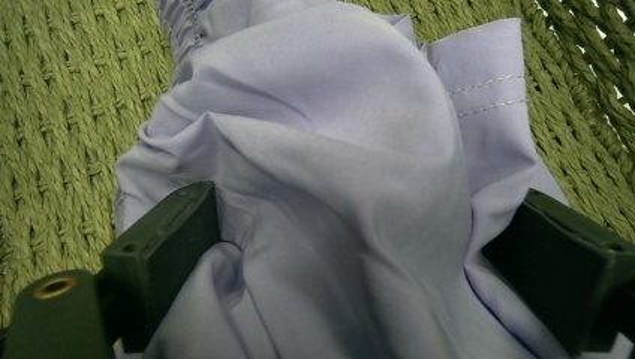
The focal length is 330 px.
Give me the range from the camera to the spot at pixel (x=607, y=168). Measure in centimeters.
13.3

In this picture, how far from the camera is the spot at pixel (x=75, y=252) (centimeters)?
12.7

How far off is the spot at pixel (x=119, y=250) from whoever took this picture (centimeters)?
6.2

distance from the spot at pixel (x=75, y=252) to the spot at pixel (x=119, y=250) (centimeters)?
8.8

